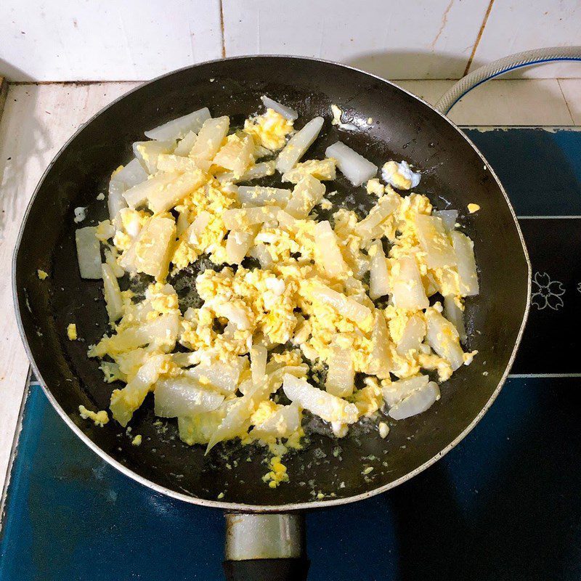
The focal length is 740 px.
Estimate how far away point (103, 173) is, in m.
0.466
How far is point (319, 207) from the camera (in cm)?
47.4
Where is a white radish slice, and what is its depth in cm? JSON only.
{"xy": [141, 336], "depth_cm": 42.0}
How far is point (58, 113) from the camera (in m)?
0.527
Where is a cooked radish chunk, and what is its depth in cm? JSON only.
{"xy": [319, 401], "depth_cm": 40.4}
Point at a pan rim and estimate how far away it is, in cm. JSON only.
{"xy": [290, 505], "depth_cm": 35.6}
